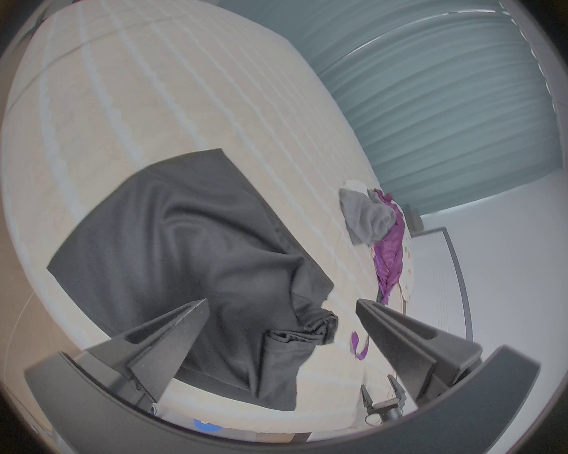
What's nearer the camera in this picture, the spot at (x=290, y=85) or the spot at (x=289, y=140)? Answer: the spot at (x=289, y=140)
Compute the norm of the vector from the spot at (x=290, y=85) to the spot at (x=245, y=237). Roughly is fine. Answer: 55 cm
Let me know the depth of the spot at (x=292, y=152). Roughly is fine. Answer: 31 cm
